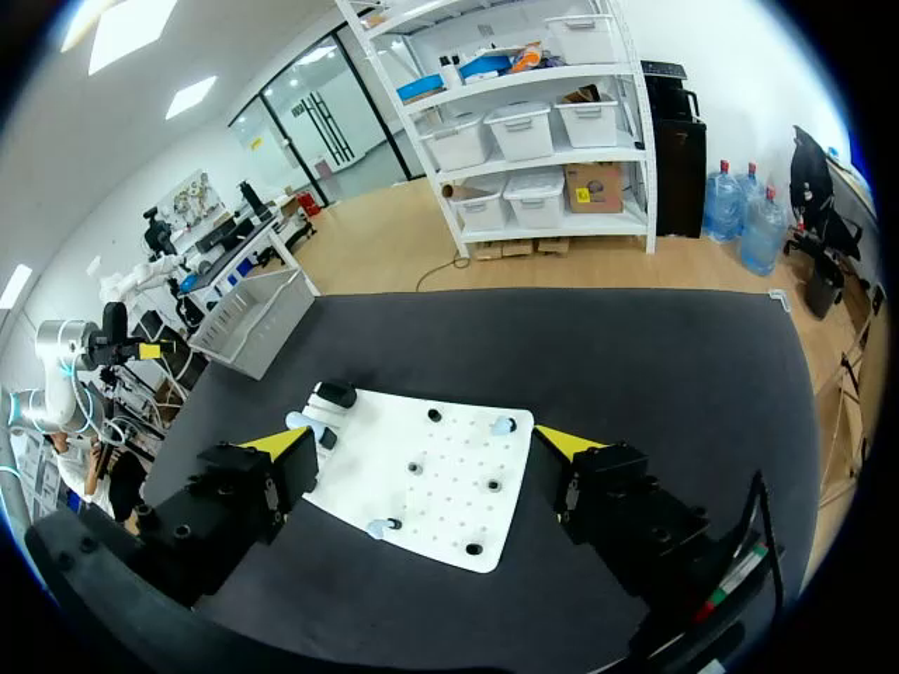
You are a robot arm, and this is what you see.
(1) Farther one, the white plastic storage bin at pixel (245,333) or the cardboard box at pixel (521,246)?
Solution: cardboard box
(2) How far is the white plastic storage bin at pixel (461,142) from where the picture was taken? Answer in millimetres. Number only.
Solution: 1226
